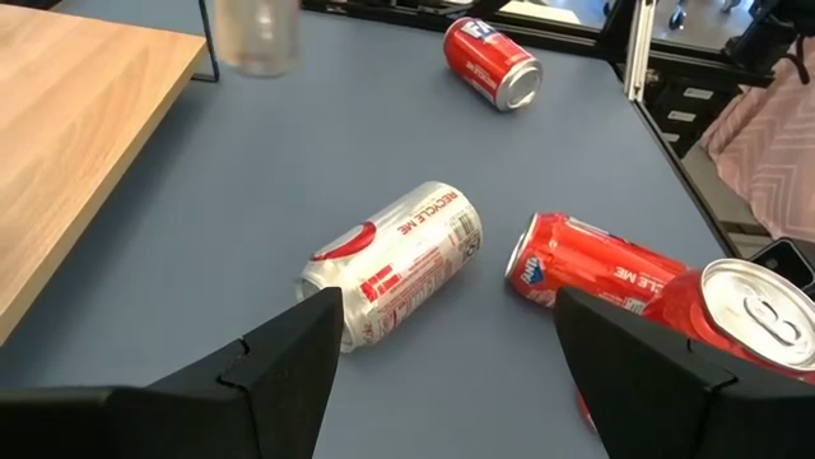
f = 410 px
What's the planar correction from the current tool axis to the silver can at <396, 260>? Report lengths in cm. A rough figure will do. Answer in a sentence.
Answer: Shift 2 cm left and 4 cm down.
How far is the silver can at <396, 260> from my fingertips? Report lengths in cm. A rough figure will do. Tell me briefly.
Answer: 13 cm, roughly.
